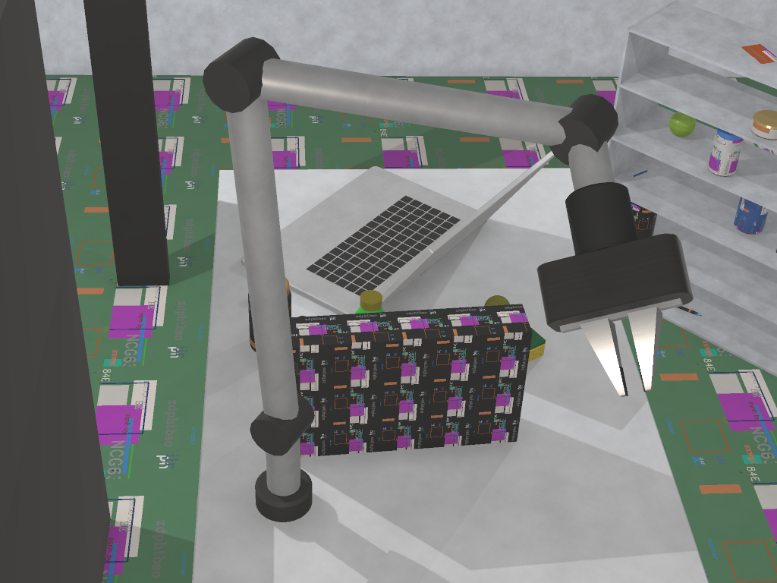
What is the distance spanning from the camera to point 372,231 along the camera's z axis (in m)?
2.030

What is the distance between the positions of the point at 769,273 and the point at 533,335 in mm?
1640

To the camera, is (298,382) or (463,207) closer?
(298,382)

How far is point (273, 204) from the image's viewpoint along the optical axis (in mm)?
1306

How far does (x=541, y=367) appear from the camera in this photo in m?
1.806

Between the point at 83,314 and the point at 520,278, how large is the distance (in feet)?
5.370

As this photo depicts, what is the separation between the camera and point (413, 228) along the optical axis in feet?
6.695

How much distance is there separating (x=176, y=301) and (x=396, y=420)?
1789 mm

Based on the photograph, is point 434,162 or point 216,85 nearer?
point 216,85

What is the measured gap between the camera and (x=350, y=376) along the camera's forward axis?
61.85 inches

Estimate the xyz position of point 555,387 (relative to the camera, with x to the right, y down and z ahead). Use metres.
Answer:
(0.236, 0.135, 1.774)

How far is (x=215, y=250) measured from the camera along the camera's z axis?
199.6 cm

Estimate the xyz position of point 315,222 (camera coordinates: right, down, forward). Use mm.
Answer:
(-119, -113, 2047)

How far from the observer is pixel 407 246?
6.570 ft

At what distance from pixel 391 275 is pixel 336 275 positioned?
0.084 m

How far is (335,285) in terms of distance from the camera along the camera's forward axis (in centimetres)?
191.9
